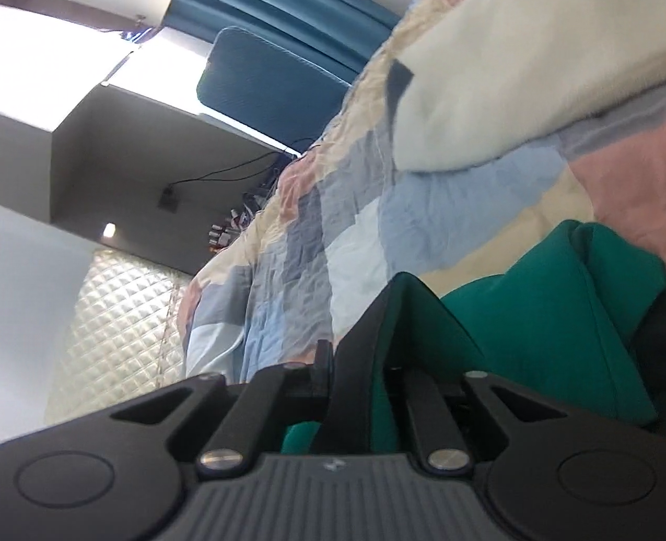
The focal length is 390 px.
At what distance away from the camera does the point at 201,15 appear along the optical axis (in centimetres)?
194.9

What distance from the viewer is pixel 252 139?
1.66 metres

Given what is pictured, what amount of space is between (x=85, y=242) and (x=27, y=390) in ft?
2.36

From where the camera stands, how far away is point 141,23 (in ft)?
6.15

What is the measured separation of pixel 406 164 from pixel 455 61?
0.14 m

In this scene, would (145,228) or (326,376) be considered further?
(145,228)

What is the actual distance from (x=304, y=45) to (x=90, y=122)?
1.33 m

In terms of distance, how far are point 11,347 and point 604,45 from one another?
1741 millimetres

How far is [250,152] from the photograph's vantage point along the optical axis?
5.583 feet

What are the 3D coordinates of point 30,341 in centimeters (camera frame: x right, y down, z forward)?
(-115.9, 28.0, 113.6)

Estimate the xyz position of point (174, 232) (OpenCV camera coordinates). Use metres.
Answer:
(-0.768, -0.183, 1.772)

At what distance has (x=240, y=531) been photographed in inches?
1.66

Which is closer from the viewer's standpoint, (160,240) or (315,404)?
(315,404)

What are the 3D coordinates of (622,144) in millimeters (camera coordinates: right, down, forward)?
(197, -84, 200)

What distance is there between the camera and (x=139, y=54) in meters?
1.66

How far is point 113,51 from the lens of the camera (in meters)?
1.56

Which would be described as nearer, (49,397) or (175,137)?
(49,397)

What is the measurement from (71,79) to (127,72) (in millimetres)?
298

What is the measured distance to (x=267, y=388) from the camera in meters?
0.09

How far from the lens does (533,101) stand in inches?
10.79

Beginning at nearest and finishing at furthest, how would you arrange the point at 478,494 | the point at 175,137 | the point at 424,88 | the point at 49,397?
the point at 478,494, the point at 424,88, the point at 49,397, the point at 175,137

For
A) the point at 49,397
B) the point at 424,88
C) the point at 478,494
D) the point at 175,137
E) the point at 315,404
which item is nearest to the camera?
the point at 478,494

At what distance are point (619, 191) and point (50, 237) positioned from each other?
73.65 inches
